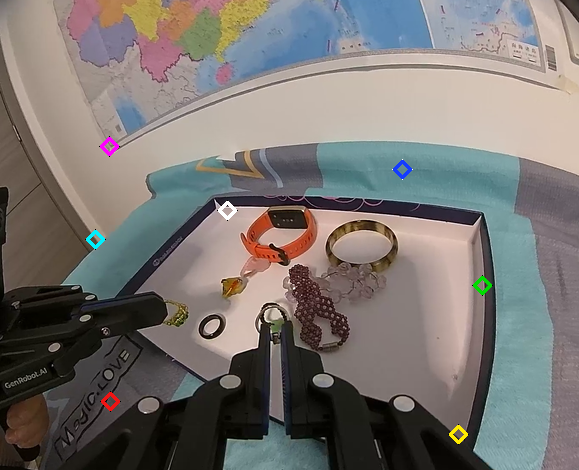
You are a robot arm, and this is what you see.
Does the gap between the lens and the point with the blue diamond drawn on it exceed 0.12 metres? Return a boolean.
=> true
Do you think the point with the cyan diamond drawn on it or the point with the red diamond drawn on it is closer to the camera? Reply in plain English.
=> The closer one is the point with the red diamond drawn on it.
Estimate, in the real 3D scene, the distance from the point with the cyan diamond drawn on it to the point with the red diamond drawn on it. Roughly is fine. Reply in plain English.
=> Straight line: 1.38 metres.
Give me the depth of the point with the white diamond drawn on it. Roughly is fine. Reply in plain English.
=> The camera is 0.32 metres from the point with the white diamond drawn on it.
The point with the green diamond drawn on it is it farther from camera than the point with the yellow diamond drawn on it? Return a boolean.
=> true
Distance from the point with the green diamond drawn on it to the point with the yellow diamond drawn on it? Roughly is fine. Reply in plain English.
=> Close to 0.10 metres.
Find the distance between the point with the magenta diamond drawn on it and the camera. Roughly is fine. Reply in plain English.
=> It's 0.59 metres away.
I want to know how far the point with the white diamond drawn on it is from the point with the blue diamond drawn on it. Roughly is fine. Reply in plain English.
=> It's about 0.22 metres.
